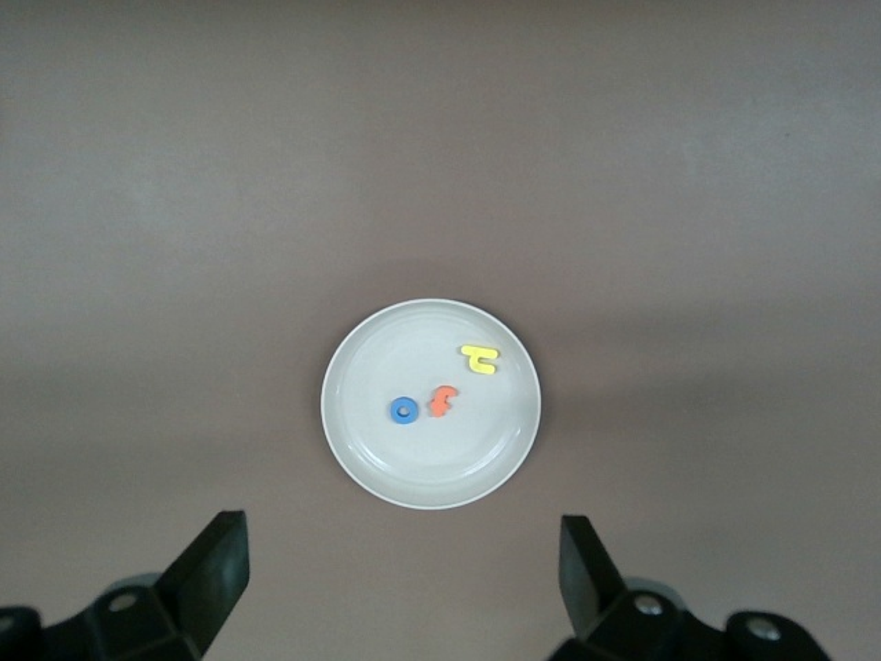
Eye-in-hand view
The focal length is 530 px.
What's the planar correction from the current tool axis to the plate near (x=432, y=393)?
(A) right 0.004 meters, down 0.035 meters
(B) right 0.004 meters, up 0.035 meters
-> (A) right 0.004 meters, down 0.035 meters
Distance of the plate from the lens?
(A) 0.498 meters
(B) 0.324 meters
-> (A) 0.498 meters
